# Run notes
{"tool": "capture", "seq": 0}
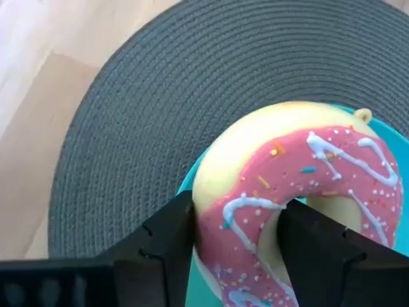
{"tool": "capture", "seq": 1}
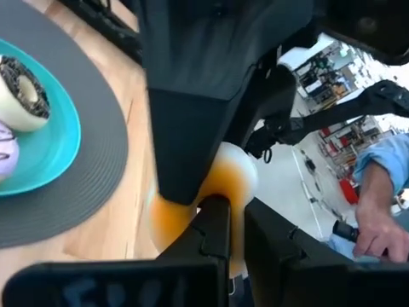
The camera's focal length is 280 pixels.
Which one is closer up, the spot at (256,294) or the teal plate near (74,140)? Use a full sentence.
In this photo, of the spot at (256,294) and the teal plate near (74,140), the one closer to the camera is the spot at (256,294).
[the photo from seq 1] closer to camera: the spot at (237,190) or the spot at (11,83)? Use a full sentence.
Checking the spot at (237,190) against the spot at (11,83), the one with less depth is the spot at (237,190).
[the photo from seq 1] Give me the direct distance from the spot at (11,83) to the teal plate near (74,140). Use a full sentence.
The distance separating the spot at (11,83) and the teal plate near (74,140) is roughly 90 mm.
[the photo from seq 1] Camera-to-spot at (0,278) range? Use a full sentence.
From the look of it, the spot at (0,278) is 245 mm from the camera.
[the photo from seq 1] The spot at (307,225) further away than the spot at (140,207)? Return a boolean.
true
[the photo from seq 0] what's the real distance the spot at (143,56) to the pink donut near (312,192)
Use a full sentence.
The 3D distance between the spot at (143,56) and the pink donut near (312,192) comes to 155 mm.
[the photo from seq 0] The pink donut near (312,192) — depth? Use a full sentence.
The z-distance from the camera to the pink donut near (312,192) is 88 mm.
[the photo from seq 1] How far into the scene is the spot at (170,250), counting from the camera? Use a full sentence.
Looking through the camera, the spot at (170,250) is about 62 mm away.
